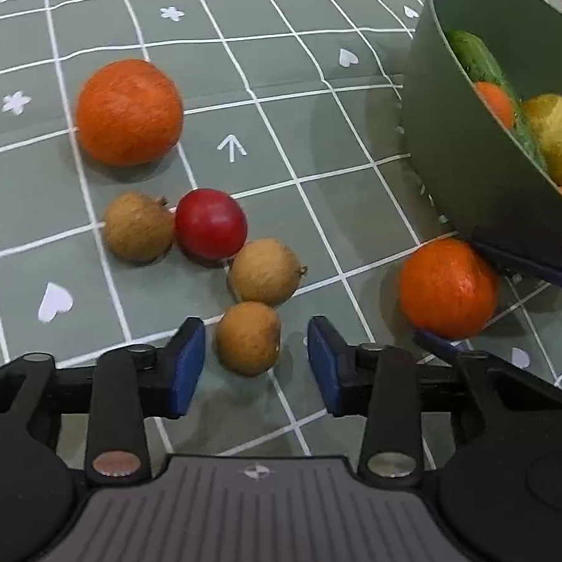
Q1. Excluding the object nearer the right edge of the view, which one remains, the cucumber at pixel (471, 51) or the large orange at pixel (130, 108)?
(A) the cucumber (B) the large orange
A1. B

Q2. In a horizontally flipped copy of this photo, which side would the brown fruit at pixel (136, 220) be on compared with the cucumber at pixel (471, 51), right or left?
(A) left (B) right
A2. B

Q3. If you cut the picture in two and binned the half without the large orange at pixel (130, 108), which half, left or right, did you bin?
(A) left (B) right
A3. B

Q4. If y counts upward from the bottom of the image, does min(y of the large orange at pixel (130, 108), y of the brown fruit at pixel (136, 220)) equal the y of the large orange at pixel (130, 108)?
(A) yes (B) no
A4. B

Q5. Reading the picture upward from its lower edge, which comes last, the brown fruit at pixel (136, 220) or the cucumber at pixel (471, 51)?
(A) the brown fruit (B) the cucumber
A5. B

